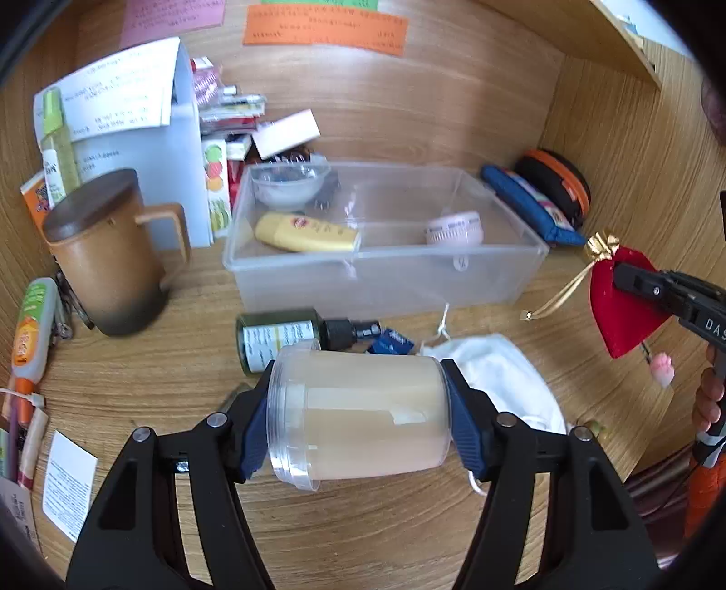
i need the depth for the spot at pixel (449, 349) 6.6 in.
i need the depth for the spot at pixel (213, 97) 7.8 in.
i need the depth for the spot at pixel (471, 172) 17.6 in.
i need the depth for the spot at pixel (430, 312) 9.6 in.
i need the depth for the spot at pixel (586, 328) 10.2 in.
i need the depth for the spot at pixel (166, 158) 7.5 in.
